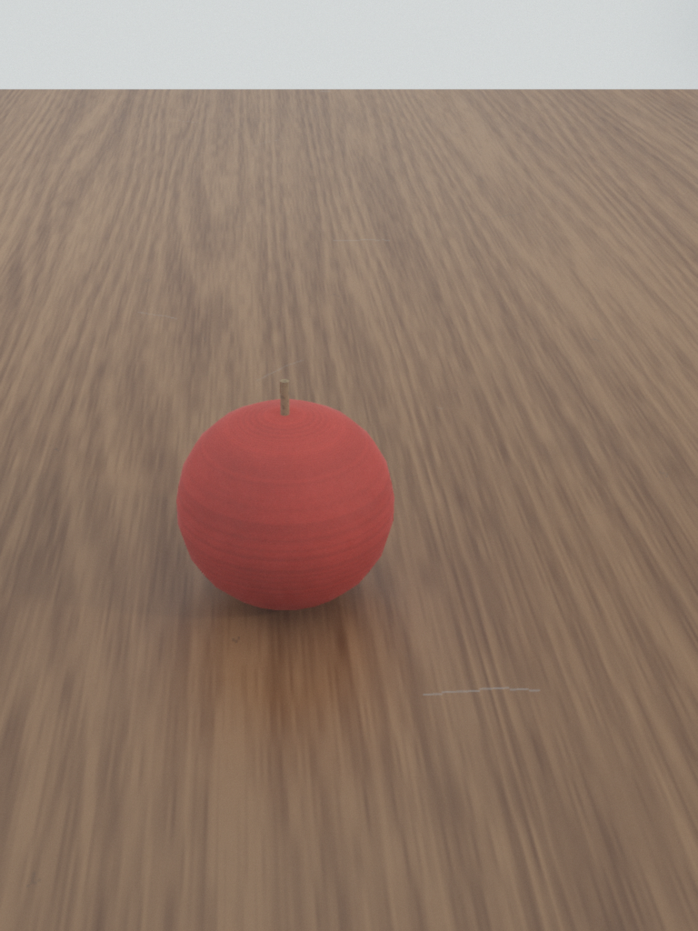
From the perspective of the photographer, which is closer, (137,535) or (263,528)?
(263,528)

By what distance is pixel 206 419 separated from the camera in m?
0.462

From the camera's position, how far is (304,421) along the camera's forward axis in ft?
1.099

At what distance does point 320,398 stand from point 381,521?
5.92 inches

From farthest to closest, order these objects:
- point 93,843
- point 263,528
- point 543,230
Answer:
point 543,230 → point 263,528 → point 93,843

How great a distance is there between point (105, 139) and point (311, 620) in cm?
57.4

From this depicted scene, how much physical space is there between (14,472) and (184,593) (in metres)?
0.099

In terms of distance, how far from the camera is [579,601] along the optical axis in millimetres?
361

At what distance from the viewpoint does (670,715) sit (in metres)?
0.317

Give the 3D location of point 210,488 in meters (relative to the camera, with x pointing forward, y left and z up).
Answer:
(0.328, 0.037, -0.006)

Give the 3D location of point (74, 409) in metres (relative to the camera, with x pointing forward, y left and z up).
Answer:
(0.468, 0.106, 0.022)

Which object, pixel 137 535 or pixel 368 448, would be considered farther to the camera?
pixel 137 535

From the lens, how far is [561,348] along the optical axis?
528 mm

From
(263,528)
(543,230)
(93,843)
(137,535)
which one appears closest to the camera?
(93,843)

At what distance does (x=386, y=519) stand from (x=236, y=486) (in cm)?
4.5

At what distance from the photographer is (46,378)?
49.2 centimetres

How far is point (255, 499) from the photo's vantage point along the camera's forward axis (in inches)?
12.66

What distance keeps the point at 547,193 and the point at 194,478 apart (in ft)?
1.530

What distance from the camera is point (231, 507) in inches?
12.74

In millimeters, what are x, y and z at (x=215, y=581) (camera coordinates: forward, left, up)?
(340, 37, -32)

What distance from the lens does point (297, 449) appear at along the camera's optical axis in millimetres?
326

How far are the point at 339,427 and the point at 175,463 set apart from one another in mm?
112
